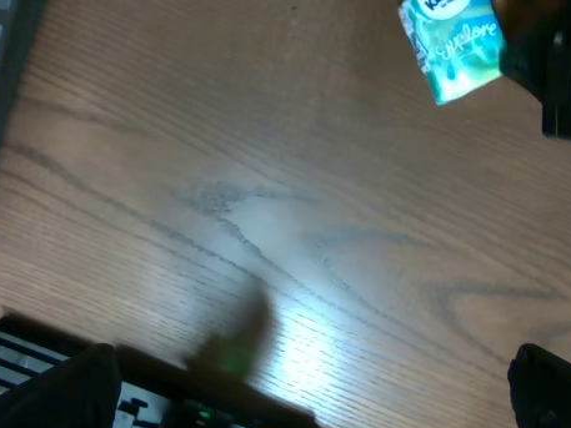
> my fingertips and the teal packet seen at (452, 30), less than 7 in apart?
Nope.
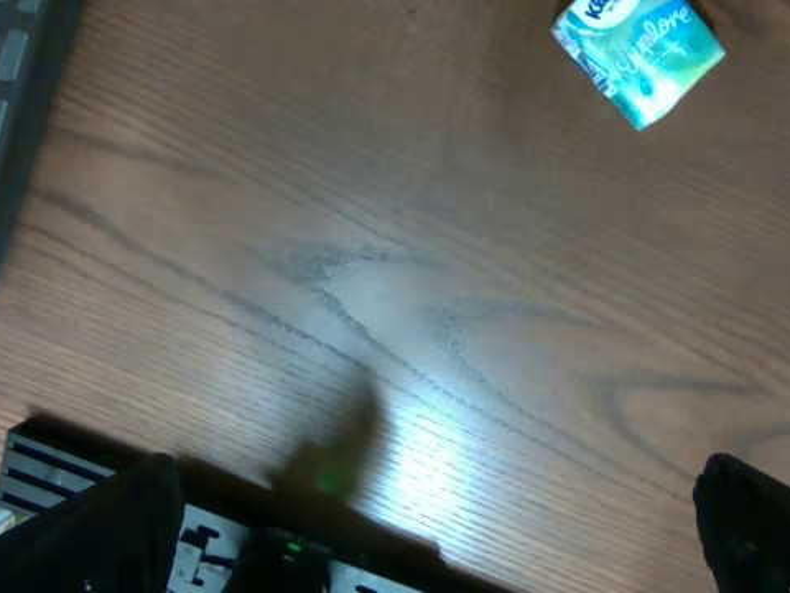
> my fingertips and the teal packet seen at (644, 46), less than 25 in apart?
Yep.
